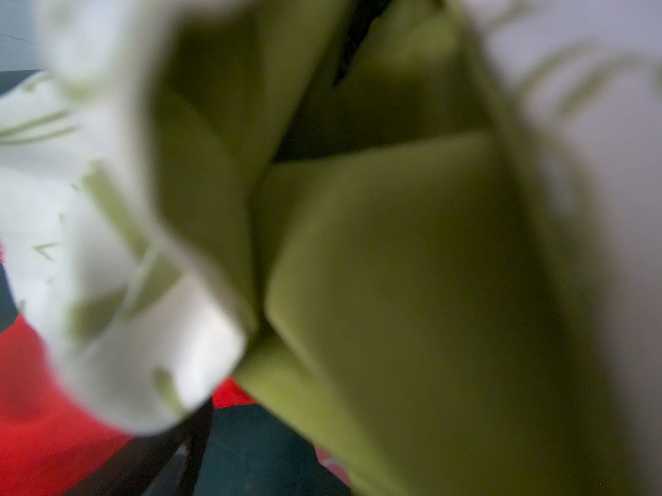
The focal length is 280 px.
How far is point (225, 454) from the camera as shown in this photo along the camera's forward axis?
0.464 ft

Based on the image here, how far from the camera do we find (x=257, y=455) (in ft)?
0.457

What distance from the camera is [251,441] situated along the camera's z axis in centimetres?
14.3

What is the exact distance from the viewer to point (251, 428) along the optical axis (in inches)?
5.73

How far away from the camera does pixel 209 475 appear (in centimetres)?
13.7

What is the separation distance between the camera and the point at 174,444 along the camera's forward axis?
0.077 metres

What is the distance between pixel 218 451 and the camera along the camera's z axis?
5.59 inches

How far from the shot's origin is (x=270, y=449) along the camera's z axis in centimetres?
14.0
